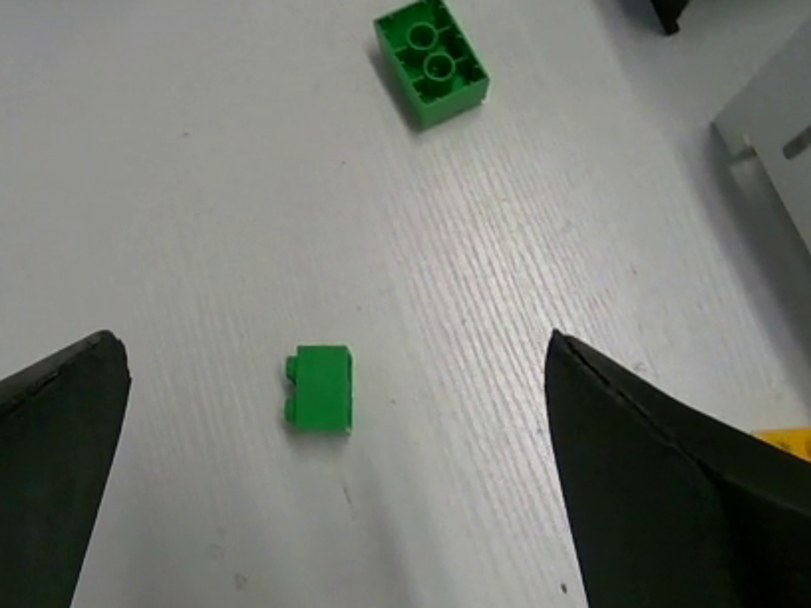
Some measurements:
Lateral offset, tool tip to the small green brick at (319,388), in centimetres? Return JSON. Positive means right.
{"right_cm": -1.3}
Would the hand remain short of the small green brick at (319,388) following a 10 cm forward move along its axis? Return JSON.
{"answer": false}
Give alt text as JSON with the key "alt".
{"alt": "Open dark gripper fingers above a pale surface with two green toy bricks"}
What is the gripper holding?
The gripper isn't holding anything; its fingers are open.
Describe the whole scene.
Two green toy bricks lie apart on a pale, grooved-looking surface, one showing its hollow underside and the other lying on its side. Two dark gripper fingers reach in from the lower left and right. Part of a yellow-orange object shows at the right edge, with a pale grey object above it.
